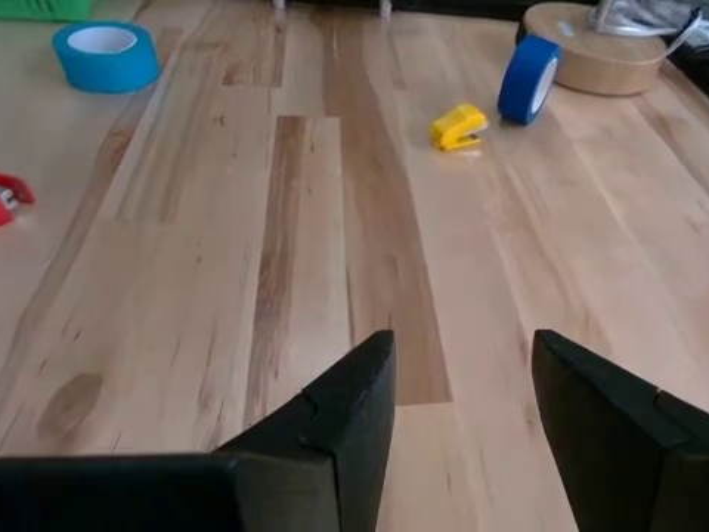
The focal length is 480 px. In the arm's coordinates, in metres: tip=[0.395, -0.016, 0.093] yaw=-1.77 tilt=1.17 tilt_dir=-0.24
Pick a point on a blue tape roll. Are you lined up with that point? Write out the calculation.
Blue tape roll: pixel (107, 52)
Going straight down, the gripper lands at: (426, 510)
Error right in the picture ≈ -0.244 m
Error up in the picture ≈ 0.297 m
Picture right, in the arm's axes = (cos(yaw), sin(yaw)) = (cos(-1.77), sin(-1.77)) = (-0.198, -0.980)
Picture up, in the arm's axes = (-sin(yaw), cos(yaw)) = (0.980, -0.198)
Move = error right · picture right + error up · picture up = -0.244 · (-0.198, -0.980) + 0.297 · (0.980, -0.198) = (0.339, 0.180) m
Goal = tip + move = (0.395, -0.016) + (0.339, 0.180) = (0.734, 0.164) m
Length of the move = √(0.339² + 0.180²) = 0.384 m
Lined up (within 0.02 m)? 0.384 ≥ 0.02, so no
